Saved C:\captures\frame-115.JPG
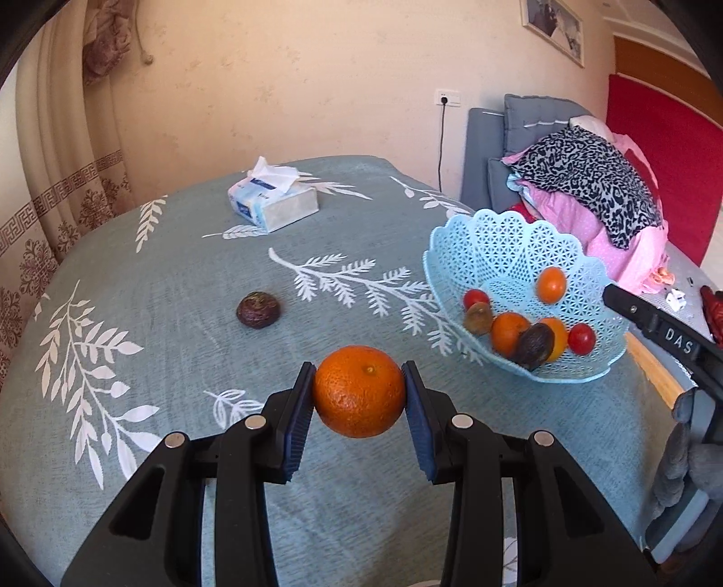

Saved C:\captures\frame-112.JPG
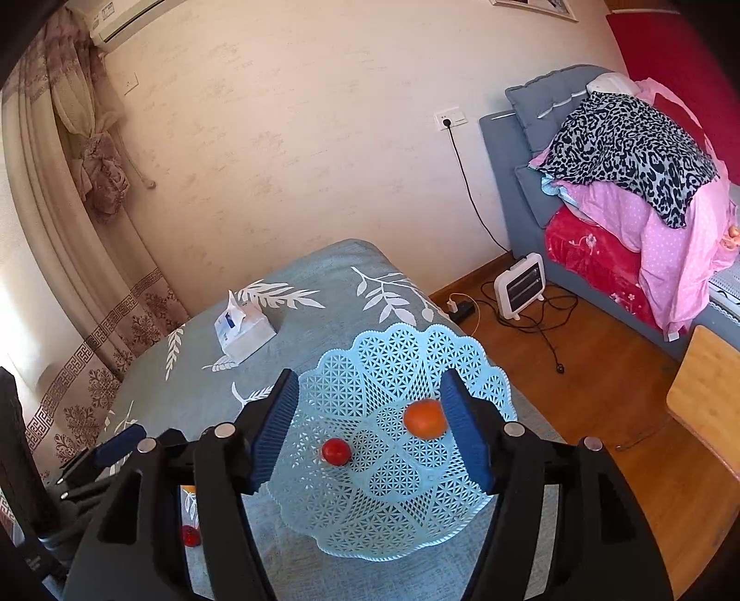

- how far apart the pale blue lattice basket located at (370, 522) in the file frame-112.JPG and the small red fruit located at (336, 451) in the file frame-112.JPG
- About 8 centimeters
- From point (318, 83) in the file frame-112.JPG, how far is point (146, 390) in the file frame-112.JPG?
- About 125 centimeters
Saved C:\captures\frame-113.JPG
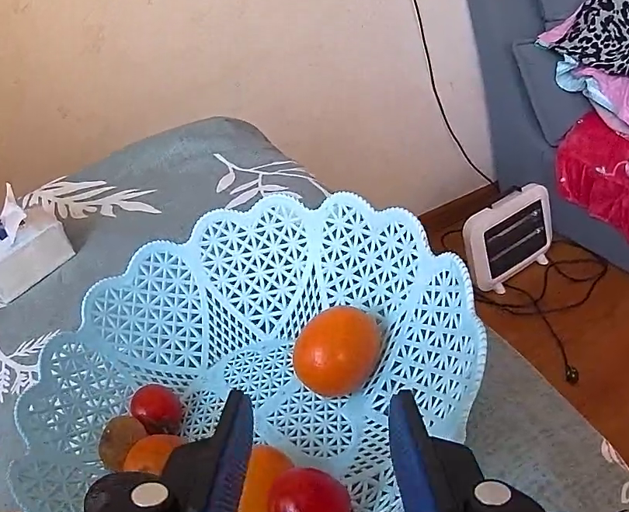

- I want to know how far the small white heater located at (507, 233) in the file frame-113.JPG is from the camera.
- About 125 centimeters
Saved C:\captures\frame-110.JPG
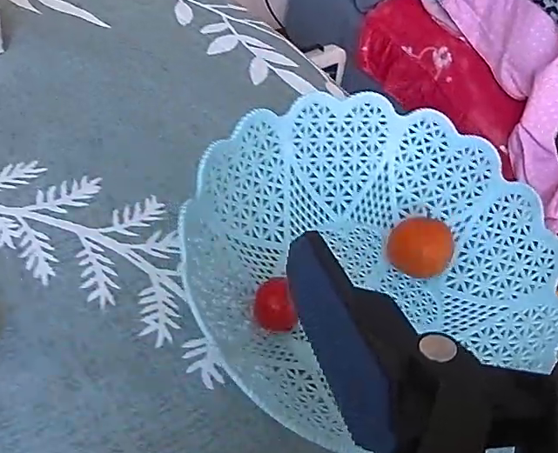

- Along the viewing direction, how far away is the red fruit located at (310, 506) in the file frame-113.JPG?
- About 14 centimeters
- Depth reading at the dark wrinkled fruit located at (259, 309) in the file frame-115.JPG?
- About 24 centimeters
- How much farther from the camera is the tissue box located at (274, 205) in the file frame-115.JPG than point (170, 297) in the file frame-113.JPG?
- 8 centimeters
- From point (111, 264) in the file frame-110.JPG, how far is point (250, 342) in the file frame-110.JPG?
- About 9 centimeters
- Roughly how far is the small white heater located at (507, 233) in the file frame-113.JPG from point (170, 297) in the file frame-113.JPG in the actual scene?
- About 116 centimeters
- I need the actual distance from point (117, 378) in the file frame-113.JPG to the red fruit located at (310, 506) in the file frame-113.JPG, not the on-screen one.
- About 15 centimeters
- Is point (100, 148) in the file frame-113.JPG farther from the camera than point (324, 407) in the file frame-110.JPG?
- Yes
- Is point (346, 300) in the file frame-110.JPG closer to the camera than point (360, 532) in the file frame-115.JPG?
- Yes
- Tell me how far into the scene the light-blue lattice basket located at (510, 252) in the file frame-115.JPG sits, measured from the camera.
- About 29 centimeters
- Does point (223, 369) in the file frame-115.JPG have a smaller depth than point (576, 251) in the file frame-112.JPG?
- Yes
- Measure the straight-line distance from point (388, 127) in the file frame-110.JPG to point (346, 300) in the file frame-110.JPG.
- About 25 centimeters
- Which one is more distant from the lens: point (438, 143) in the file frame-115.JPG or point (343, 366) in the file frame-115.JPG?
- Point (438, 143) in the file frame-115.JPG
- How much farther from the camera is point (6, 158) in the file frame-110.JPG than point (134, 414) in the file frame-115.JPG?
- 13 centimeters
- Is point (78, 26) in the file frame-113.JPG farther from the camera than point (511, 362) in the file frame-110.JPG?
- Yes
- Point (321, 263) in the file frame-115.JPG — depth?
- About 31 centimeters
